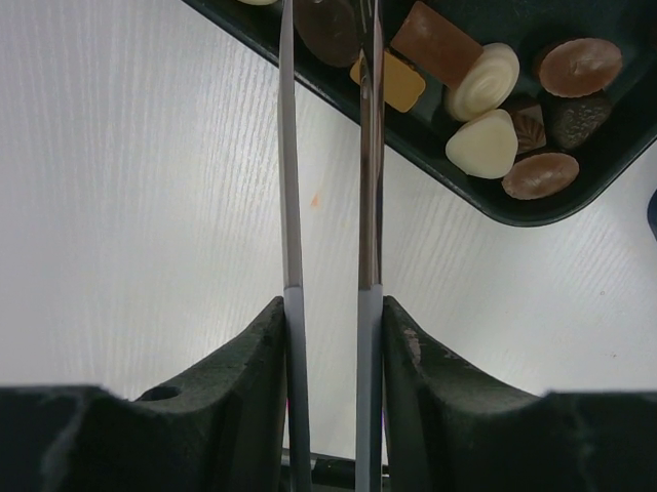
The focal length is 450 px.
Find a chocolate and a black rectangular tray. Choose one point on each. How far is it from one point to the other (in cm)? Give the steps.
Chocolate: at (434, 45), depth ≈ 18.9 cm
Black rectangular tray: at (655, 89), depth ≈ 20.1 cm
Offset in the image plane ≈ 10.5 cm
Depth offset = 20.1 - 18.9 = 1.2 cm
Straight-line distance = √(offset in the image plane² + depth offset²) = √(10.5² + 1.2²) = 10.6 cm
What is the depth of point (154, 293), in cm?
27.2
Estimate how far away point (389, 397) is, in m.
0.124
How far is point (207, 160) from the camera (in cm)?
23.2
